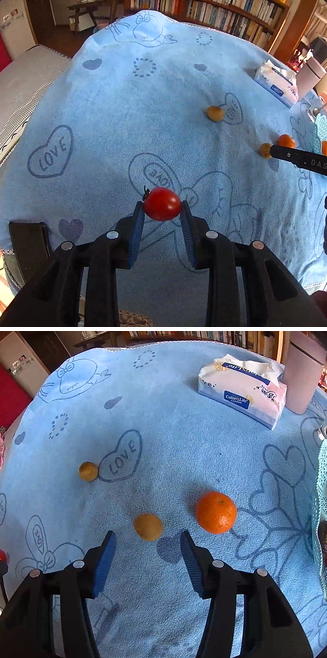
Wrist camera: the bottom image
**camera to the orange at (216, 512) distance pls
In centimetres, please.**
12.5 centimetres.

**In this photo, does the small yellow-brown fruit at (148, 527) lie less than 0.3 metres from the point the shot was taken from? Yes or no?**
Yes.

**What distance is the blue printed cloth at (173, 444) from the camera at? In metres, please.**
0.184 metres.

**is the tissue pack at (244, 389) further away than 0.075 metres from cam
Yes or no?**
Yes.

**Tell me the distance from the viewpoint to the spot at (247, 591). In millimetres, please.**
65 millimetres.

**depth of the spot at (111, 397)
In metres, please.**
0.237 metres.

